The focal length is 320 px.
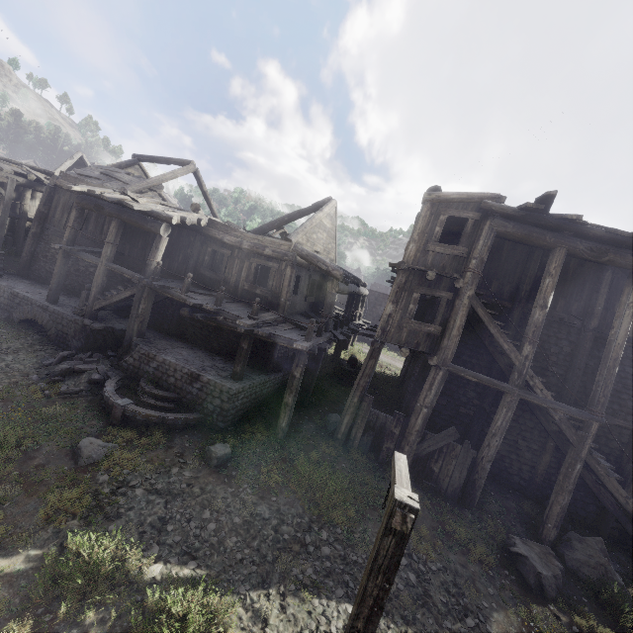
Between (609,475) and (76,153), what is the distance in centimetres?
3976

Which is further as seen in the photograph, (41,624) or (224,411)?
(224,411)

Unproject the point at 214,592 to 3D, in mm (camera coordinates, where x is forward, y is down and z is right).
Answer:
(6008, 5247, -1943)

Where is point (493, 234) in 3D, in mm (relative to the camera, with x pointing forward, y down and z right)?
(10469, -2699, 5840)

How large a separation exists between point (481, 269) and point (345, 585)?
9666 mm

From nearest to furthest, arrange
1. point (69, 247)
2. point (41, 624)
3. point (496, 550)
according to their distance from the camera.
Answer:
point (41, 624)
point (496, 550)
point (69, 247)

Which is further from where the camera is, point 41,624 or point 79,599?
point 79,599

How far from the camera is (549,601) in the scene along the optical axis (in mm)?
8133

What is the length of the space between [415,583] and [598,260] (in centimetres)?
1061

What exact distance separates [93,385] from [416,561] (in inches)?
453

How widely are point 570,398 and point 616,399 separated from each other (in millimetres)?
1495

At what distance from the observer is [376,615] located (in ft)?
11.6

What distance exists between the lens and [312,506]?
28.0 ft

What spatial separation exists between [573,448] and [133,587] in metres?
12.2

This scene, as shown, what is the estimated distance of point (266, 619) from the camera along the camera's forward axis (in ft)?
20.1

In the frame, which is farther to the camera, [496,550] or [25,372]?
[25,372]

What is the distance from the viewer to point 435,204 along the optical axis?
438 inches

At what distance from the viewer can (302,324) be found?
13.3 m

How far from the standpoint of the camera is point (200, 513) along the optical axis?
779 centimetres

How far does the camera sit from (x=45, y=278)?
17094 mm

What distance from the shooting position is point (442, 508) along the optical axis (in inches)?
397

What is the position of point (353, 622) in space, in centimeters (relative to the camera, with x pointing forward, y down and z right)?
(361, 349, 42)

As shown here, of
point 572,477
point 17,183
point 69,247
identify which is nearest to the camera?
point 572,477
